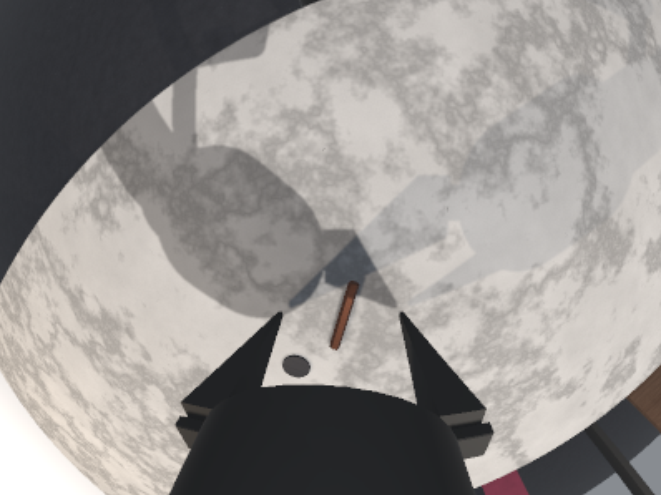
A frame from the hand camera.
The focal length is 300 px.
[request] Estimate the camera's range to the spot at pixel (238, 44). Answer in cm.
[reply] The spot at pixel (238, 44) sits about 14.6 cm away.
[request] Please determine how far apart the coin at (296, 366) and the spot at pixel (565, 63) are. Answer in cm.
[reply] Approximately 29.0 cm.
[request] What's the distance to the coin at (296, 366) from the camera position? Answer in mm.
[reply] Close to 201 mm.
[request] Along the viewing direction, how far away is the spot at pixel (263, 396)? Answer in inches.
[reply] Roughly 2.6 in from the viewpoint.
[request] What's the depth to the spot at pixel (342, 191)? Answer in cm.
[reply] It's roughly 16.7 cm from the lens.
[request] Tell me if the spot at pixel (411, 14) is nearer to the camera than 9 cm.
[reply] No
